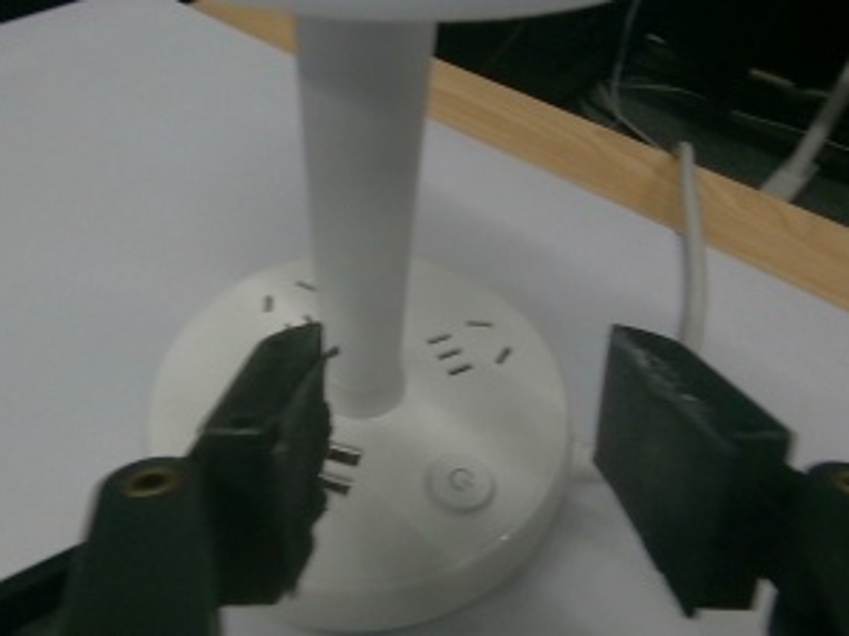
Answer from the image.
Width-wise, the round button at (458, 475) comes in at 1.5 centimeters.
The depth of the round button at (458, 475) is 15.2 centimeters.
